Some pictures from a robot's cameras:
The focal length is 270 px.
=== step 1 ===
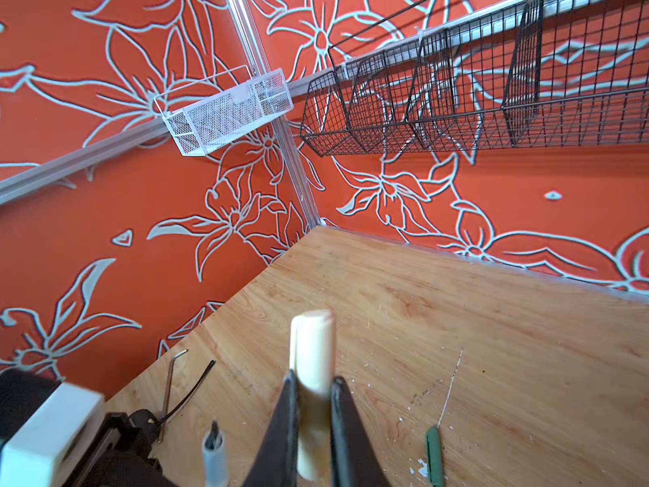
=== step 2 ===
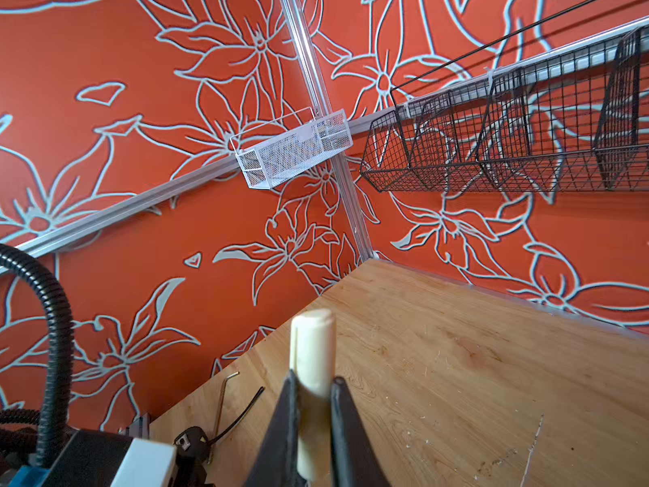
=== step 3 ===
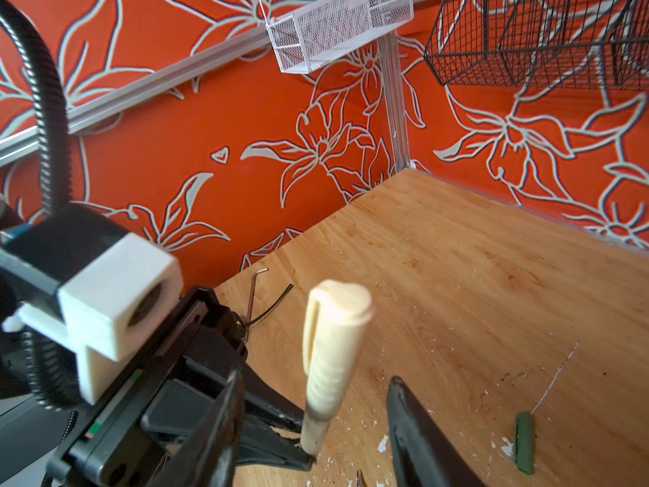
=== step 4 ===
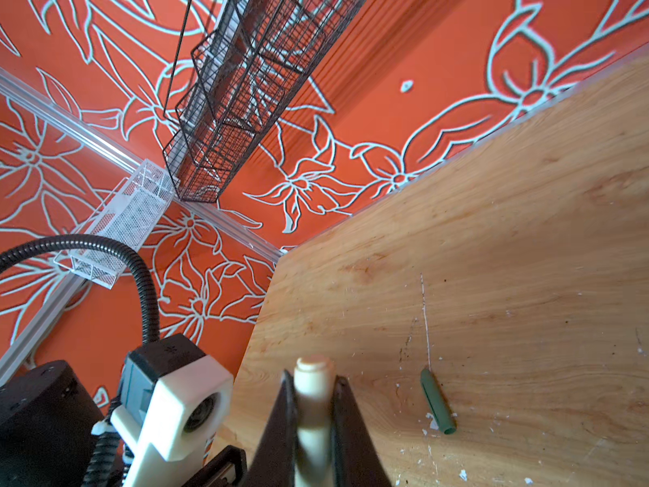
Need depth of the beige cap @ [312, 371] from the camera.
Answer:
8.2 centimetres
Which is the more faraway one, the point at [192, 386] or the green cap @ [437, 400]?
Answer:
The green cap @ [437, 400]
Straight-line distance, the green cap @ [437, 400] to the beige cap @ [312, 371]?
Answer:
26.1 centimetres
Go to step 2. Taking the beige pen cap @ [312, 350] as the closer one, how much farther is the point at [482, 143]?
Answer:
42.0 centimetres
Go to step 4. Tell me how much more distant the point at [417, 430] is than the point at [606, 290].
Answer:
6.2 centimetres
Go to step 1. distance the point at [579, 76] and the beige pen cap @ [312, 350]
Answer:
48.3 centimetres
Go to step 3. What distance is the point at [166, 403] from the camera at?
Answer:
12.9 centimetres
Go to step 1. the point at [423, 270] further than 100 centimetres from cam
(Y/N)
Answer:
N
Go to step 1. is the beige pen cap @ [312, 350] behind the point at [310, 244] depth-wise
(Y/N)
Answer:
N
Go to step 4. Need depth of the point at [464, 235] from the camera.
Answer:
37.1 centimetres
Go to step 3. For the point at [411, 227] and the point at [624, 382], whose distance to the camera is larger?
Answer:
The point at [411, 227]
